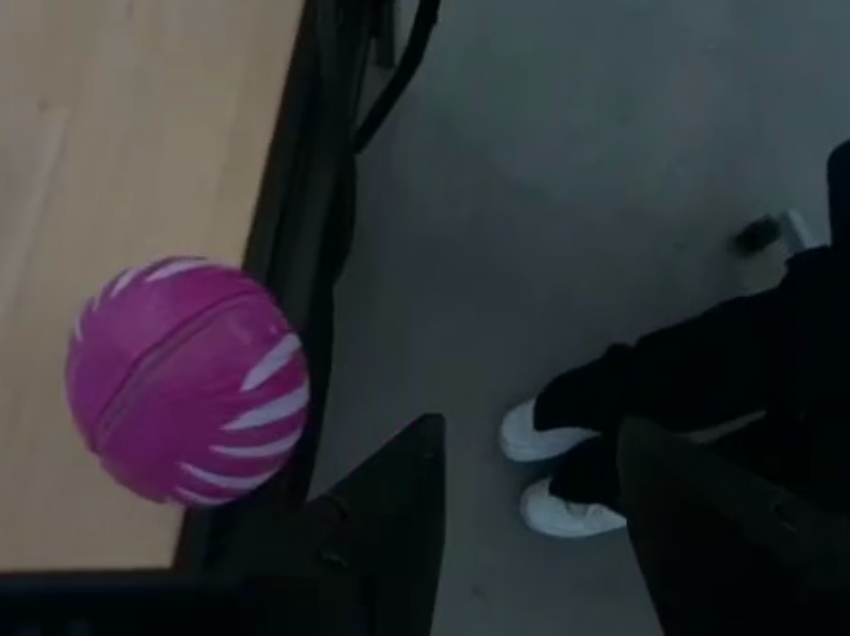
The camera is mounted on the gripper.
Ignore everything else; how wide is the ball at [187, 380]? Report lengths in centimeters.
Close to 4.9 centimeters.
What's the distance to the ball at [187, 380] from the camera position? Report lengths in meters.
The camera is 0.127 meters from the ball at [187, 380].
